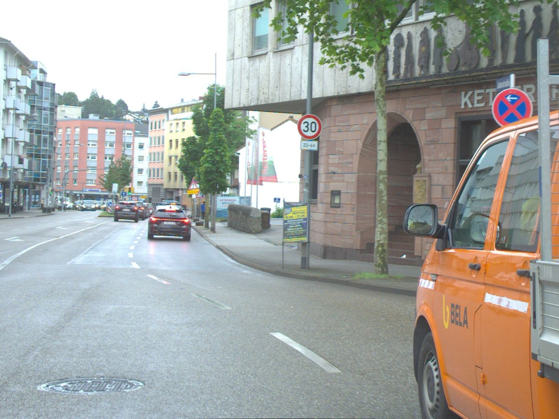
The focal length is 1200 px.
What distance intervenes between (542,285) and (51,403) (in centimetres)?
452

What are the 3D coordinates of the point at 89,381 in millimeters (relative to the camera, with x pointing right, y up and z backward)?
(-1509, -1361, -9516)

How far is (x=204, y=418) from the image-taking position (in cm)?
812

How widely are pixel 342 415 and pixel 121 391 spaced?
1.93 meters

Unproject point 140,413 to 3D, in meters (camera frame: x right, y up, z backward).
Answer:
(-0.95, -1.39, -8.17)

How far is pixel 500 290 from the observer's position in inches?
230

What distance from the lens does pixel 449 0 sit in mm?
24534

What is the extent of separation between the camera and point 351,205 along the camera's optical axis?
32.7 metres

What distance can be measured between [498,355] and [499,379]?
13cm

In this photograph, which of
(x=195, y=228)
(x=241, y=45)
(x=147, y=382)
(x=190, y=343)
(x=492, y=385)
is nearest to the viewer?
(x=492, y=385)

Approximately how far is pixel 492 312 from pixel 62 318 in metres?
9.20

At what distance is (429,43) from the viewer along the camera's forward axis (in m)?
29.0

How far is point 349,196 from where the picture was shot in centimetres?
3297

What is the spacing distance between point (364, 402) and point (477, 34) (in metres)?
19.7

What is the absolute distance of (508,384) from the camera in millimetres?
5635

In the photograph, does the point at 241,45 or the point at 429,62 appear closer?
the point at 429,62

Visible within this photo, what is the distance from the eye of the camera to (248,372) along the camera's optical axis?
32.9 feet

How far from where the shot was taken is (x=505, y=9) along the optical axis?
21.5 m

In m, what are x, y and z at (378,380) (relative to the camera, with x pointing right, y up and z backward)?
(0.78, -1.35, -9.51)

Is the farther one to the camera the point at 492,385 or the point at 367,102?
the point at 367,102

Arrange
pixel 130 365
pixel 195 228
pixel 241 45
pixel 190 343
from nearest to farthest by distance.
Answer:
pixel 130 365 < pixel 190 343 < pixel 241 45 < pixel 195 228

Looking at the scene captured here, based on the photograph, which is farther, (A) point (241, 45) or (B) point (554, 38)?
(A) point (241, 45)

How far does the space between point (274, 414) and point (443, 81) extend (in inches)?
829
